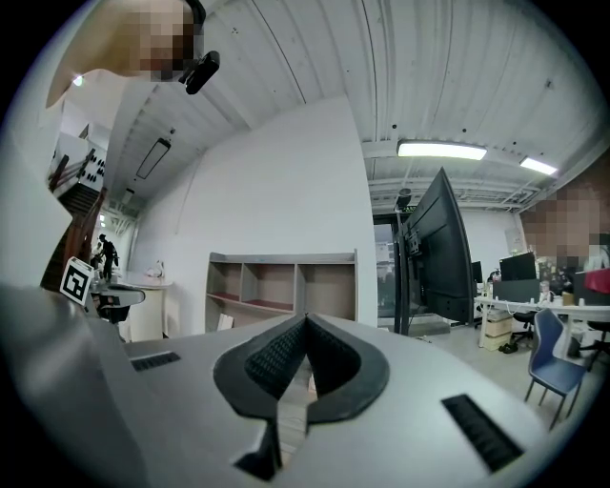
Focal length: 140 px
[request] Could you work out the distance between the hutch @ (x=282, y=282) and the spot at pixel (x=182, y=176)? A rough figure will do.
[reply] About 244 centimeters.
[request] Could you work out the distance between the spot at pixel (x=252, y=196) and the spot at pixel (x=418, y=196)? A rough figure will do.
[reply] About 327 centimeters.
[request] Could you work out the distance between the spot at pixel (x=225, y=269) and the spot at pixel (x=358, y=257)? A rough figure will do.
[reply] About 87 centimeters.
[request] Could you work out the distance between the spot at pixel (x=398, y=255) and the spot at pixel (x=345, y=284)? A rough figure will do.
[reply] About 78 centimeters.
